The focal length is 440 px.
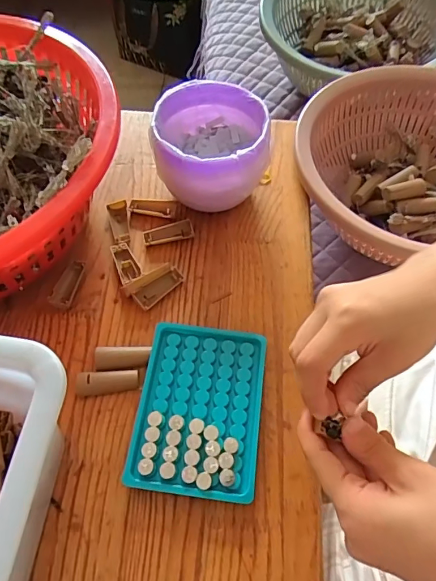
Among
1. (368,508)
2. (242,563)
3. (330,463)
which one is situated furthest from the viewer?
(242,563)

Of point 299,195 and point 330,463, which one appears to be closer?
point 330,463

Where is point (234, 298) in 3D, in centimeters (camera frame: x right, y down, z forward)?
(1.6, 0.7, 41.2)

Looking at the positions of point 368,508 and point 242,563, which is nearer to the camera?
point 368,508

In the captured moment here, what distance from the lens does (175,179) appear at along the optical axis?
0.41 metres

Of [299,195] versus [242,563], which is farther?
[299,195]

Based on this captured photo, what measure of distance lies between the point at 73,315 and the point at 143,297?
0.07 meters

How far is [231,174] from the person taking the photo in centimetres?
39.4

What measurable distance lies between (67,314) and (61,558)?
19.2 cm

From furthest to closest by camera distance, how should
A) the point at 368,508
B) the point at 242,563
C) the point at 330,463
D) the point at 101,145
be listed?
the point at 101,145, the point at 242,563, the point at 330,463, the point at 368,508

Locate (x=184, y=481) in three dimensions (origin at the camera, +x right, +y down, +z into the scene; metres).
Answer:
(-0.024, 0.137, 0.317)

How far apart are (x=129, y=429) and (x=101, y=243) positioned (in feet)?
0.62

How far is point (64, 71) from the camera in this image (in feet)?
1.42

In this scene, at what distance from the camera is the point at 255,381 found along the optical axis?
36.1 cm

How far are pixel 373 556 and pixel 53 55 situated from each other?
48.0cm

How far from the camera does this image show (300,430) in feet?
0.90

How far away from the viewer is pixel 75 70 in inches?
16.58

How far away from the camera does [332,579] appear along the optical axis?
33.2 centimetres

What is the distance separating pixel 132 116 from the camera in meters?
0.53

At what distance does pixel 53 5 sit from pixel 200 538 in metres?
1.80

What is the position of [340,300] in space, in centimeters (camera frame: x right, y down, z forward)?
(7.2, 0.6, 26.0)

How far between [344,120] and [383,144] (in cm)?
7.4

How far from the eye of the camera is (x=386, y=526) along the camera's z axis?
22.2cm
